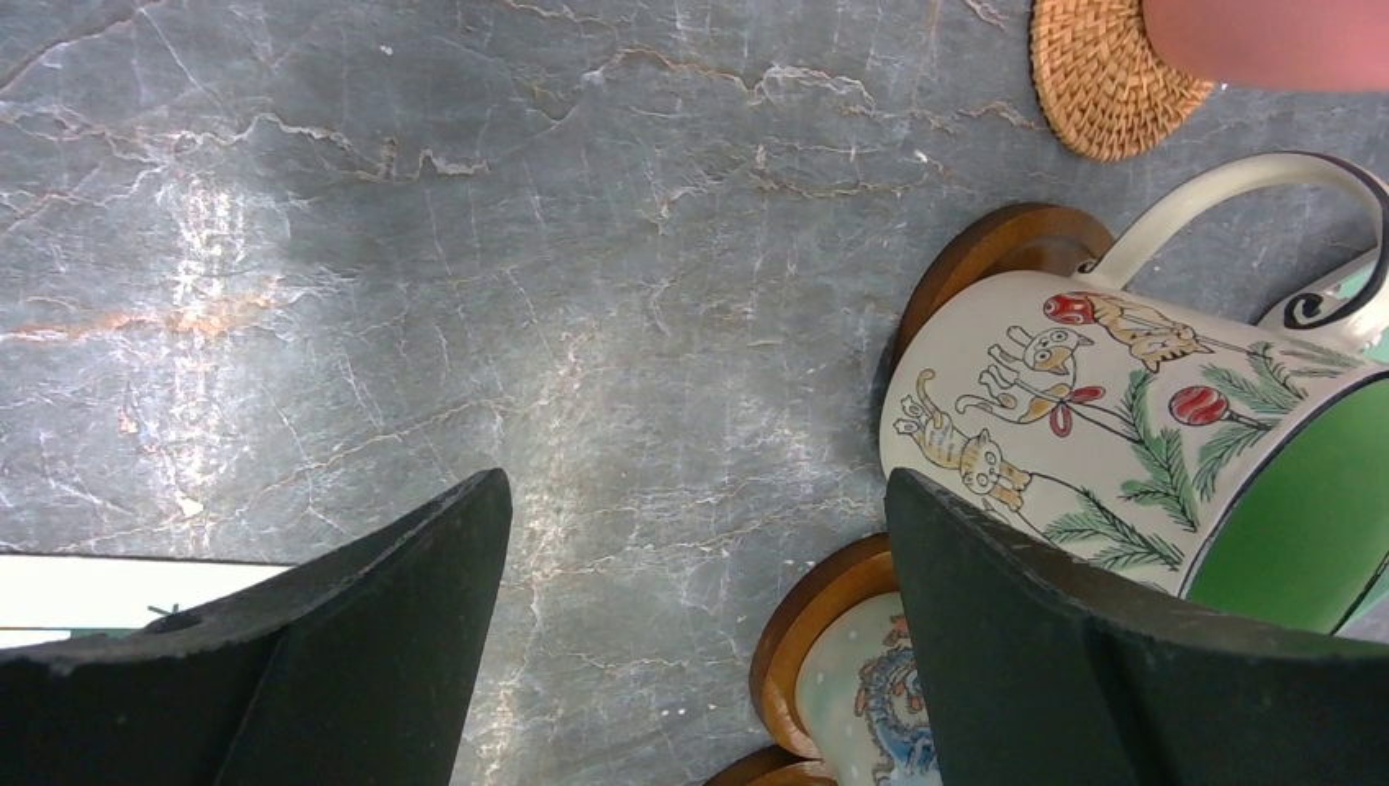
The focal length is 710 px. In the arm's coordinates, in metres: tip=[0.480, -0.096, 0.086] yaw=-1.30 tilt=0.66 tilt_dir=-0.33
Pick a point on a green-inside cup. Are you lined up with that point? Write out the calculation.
Green-inside cup: at (1289, 569)
Going straight down, the gripper lands at: (598, 380)
Offset right in the picture ≈ 0.179 m
Offset up in the picture ≈ -0.052 m
Picture right, in the arm's axes = (cos(yaw), sin(yaw)) = (cos(-1.30), sin(-1.30)) = (0.267, -0.964)
Picture up, in the arm's axes = (-sin(yaw), cos(yaw)) = (0.964, 0.267)
Move = offset right · picture right + offset up · picture up = 0.179 · (0.267, -0.964) + (-0.052) · (0.964, 0.267) = (-0.002, -0.186) m
Goal = tip + move = (0.480, -0.096) + (-0.002, -0.186) = (0.478, -0.282) m
Distance to move = √((-0.002)² + (-0.186)²) = 0.186 m
Lined up (within 0.02 m)? 0.186 ≥ 0.02, so no
